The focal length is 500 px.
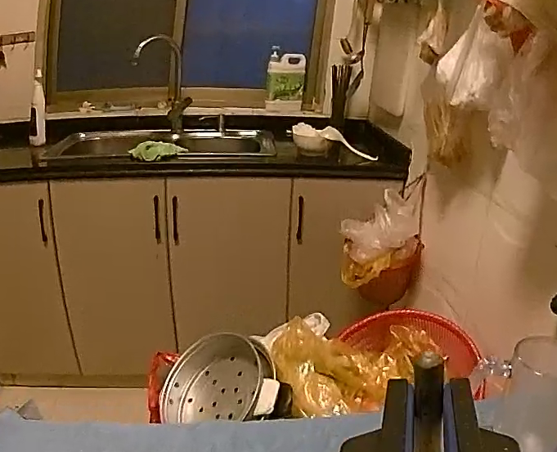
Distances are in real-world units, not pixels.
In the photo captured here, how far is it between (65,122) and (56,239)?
1.924 feet

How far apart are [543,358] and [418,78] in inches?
41.61

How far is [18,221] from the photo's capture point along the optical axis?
1391 mm

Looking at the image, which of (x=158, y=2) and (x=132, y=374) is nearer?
(x=132, y=374)

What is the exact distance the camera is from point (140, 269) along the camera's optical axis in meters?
1.486

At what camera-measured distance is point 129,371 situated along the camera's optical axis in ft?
5.300

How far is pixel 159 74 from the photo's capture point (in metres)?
1.898

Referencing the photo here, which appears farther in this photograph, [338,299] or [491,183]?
[338,299]

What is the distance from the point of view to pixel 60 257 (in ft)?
4.751

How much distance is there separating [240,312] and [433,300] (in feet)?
2.039

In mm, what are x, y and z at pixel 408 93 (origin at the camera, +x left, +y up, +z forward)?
(-370, 398, 1423)

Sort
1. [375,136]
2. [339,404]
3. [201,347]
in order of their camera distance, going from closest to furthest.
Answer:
[339,404] → [201,347] → [375,136]

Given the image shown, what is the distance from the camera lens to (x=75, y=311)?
1.518 metres

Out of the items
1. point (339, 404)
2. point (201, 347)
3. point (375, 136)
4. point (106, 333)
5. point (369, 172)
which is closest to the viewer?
point (339, 404)

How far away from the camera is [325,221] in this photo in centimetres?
147.3

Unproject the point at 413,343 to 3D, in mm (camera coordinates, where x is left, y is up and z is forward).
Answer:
(-264, -235, 955)

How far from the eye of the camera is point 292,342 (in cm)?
88.6

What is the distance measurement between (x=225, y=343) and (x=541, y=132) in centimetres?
65.7

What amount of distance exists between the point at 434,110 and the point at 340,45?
0.789m

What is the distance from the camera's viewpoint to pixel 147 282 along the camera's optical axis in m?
1.506

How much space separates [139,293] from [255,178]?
1.668ft

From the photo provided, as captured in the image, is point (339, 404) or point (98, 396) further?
point (98, 396)

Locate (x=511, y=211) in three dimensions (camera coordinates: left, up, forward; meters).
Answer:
(-0.427, 0.031, 0.858)
